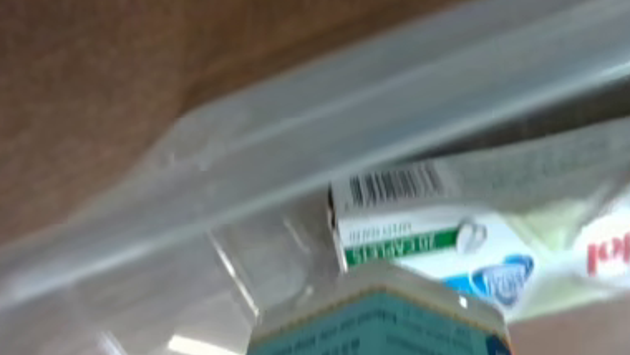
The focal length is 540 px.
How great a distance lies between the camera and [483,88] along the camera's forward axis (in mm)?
166

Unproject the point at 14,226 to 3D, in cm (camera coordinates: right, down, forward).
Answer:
(-9.8, 1.6, 19.0)

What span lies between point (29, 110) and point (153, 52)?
0.043 m

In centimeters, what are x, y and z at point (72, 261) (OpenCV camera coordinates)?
(-8.1, 2.9, 19.3)

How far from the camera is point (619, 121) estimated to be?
0.516 feet

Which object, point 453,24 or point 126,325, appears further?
point 126,325

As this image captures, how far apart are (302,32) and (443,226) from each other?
0.070m

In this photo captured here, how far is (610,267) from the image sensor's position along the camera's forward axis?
14.5 centimetres

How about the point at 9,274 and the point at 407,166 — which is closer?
the point at 407,166

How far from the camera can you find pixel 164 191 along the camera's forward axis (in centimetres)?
18.2

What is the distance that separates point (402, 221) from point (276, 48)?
2.52 inches

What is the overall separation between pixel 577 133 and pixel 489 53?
0.120ft

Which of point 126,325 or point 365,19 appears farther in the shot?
point 126,325

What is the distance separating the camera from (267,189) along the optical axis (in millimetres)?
181

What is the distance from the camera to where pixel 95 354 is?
0.685ft

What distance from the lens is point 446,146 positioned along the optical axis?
17.3 cm

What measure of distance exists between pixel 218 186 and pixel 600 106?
0.128 meters

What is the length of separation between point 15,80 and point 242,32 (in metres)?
0.068

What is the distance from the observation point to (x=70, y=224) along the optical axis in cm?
18.8

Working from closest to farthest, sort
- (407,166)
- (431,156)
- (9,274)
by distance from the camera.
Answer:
(407,166)
(431,156)
(9,274)

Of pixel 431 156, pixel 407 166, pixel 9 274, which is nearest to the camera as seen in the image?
pixel 407 166

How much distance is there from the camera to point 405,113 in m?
0.170

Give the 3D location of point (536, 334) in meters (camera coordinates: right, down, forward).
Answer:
(0.088, 0.062, 0.202)
